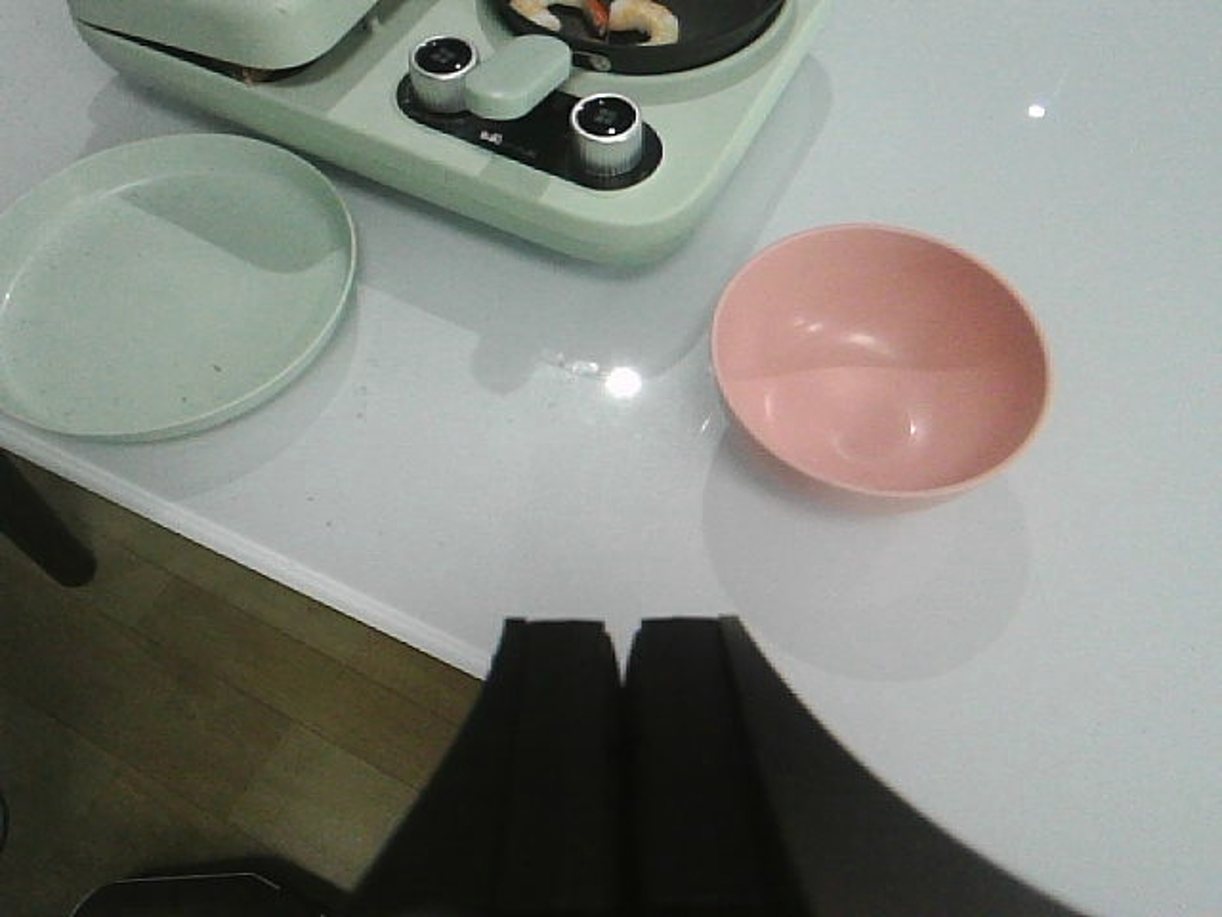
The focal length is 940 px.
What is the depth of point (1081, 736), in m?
0.36
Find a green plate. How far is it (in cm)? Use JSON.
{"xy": [176, 272], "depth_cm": 46.9}
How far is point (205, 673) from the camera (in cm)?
116.5
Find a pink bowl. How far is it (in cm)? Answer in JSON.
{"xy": [881, 362], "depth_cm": 43.1}
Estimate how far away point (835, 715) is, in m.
0.36
